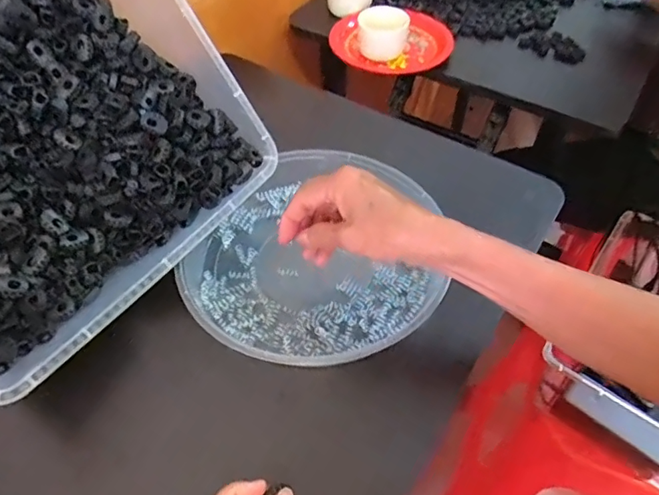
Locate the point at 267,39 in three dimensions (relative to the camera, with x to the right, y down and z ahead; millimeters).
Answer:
(-97, -322, 799)

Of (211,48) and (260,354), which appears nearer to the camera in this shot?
(260,354)

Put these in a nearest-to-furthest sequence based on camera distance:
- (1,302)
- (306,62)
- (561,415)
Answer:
(1,302)
(561,415)
(306,62)

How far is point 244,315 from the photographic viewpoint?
1.431 ft

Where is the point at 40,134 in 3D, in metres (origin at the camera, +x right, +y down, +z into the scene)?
(-0.232, -0.091, 0.414)

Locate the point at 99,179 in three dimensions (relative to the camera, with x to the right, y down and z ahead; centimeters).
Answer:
(-18.7, -5.5, 42.1)

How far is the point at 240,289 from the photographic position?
453mm

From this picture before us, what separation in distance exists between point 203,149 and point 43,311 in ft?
0.58

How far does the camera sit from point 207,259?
477mm

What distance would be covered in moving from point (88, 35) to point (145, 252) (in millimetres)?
189

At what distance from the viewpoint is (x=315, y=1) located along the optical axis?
778 millimetres

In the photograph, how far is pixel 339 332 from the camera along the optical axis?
428mm

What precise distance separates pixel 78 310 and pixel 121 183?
107 mm

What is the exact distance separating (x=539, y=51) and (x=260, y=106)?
41.2 cm

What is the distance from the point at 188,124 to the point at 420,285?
0.24m

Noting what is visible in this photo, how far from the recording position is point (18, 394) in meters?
0.33

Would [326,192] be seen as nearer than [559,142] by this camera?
Yes

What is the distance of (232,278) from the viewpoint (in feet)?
1.52

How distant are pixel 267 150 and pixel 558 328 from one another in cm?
28.3

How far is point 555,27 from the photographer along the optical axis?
30.43 inches

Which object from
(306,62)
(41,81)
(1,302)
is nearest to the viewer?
(1,302)

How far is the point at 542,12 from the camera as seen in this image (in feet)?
2.61

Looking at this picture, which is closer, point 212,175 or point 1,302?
point 1,302
